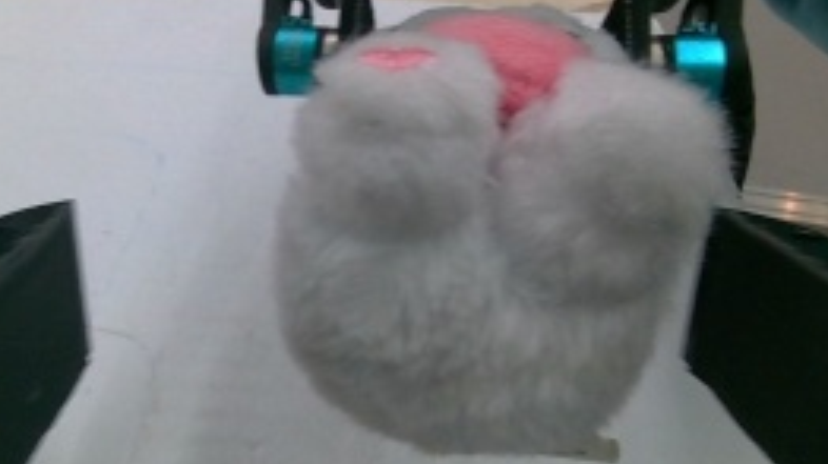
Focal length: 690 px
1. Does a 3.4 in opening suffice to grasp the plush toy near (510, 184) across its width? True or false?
true
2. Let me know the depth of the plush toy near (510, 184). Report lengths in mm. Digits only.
72
